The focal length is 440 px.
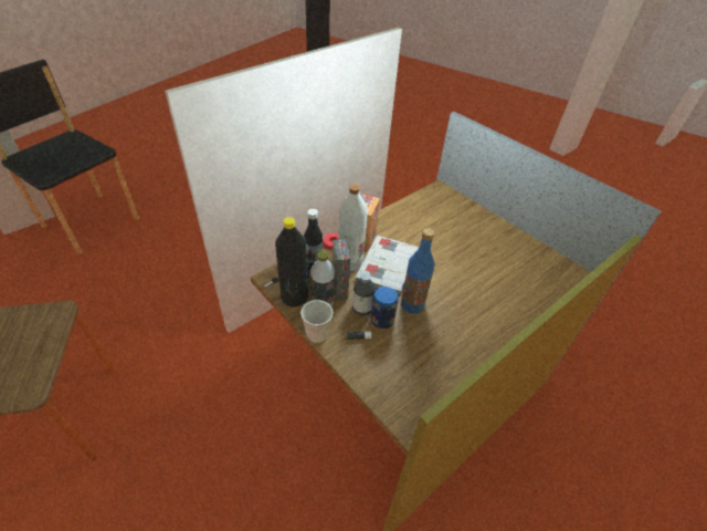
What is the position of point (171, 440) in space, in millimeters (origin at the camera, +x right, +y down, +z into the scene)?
(-721, 693, 1722)

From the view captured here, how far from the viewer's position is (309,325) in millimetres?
1223

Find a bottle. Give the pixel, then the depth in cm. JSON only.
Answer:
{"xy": [313, 237], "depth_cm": 139.3}

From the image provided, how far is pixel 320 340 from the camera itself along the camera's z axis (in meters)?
1.29

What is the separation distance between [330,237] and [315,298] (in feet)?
1.03

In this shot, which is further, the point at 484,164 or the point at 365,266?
the point at 484,164

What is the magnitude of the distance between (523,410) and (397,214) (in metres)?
0.99

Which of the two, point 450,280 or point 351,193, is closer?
point 351,193

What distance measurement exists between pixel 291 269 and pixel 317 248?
18.5 cm

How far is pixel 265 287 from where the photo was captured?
1.43 meters

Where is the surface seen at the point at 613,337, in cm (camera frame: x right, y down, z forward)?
(124.8, 34.8, 220.2)

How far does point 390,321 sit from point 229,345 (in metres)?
1.03

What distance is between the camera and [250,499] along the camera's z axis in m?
1.59

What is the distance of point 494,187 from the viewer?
171.1 cm

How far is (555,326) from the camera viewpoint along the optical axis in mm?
1276

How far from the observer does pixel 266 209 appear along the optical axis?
5.921 feet

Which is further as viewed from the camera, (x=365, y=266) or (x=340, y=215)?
(x=365, y=266)

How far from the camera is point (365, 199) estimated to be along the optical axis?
5.008ft

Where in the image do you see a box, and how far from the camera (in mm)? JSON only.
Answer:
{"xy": [340, 269], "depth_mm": 1312}
